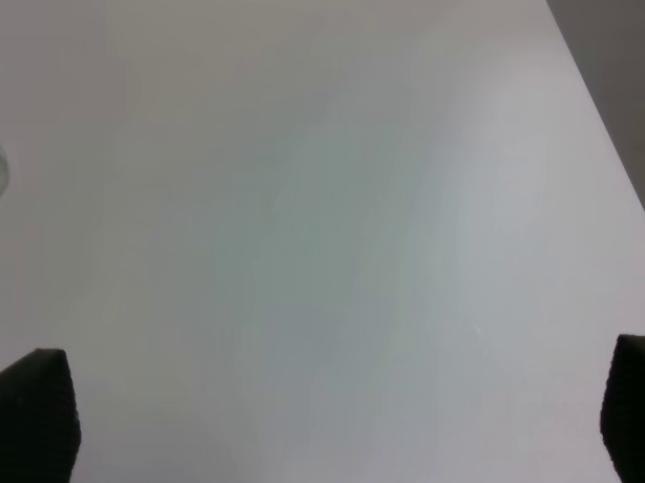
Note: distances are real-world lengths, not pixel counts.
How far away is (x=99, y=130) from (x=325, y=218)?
17.8 cm

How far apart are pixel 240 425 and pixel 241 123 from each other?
23.8cm

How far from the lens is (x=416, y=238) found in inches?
17.18

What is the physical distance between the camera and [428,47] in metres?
0.569

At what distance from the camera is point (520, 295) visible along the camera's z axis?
41.4 cm

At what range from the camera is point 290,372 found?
1.210ft

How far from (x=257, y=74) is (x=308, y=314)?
0.231 meters

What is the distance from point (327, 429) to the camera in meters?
0.350

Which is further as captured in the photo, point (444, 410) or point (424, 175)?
point (424, 175)

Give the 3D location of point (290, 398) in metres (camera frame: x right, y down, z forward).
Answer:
(-0.018, 0.088, 0.360)

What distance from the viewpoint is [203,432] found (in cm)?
34.5

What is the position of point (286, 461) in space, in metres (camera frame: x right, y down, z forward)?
(-0.019, 0.116, 0.338)

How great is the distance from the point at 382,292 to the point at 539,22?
0.353 m

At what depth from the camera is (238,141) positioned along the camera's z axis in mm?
478

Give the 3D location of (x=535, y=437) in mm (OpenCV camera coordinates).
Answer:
(118, 109, 356)

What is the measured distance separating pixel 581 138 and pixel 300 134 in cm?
22.5

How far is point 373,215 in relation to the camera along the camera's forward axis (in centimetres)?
44.6

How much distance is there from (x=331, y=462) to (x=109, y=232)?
7.98 inches

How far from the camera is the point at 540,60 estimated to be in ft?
1.873

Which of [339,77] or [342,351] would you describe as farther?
[339,77]
